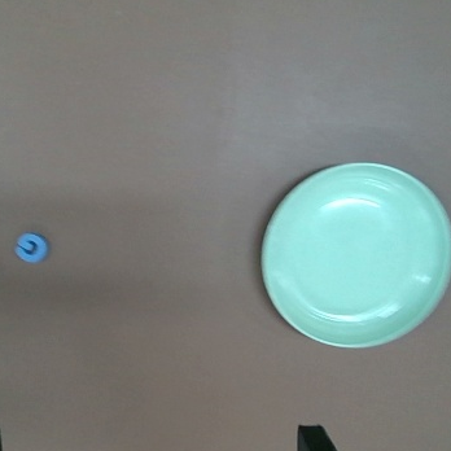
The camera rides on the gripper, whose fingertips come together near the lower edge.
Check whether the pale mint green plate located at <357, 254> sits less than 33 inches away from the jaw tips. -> Yes
